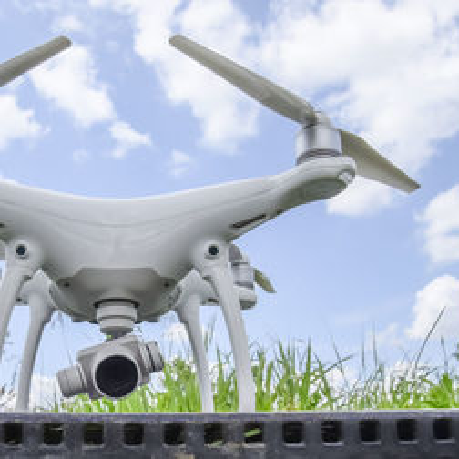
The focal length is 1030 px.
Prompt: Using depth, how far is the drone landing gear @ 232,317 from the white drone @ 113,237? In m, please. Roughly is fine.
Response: 0.09m

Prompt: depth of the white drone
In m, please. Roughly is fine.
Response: 0.64m

